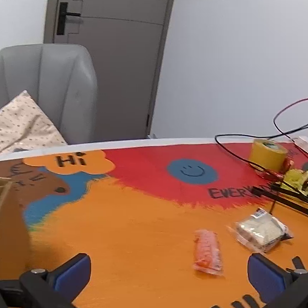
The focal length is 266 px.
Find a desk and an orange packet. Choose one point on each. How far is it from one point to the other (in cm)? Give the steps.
Desk: at (137, 240), depth ≈ 32.6 cm
Orange packet: at (207, 249), depth ≈ 29.8 cm
Gap in the image plane ≈ 8.4 cm
Depth gap = 32.6 - 29.8 = 2.8 cm
Total distance = √(gap in the image plane² + depth gap²) = √(8.4² + 2.8²) = 8.9 cm
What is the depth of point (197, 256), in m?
0.30
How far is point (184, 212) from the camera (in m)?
0.39
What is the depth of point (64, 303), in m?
0.07
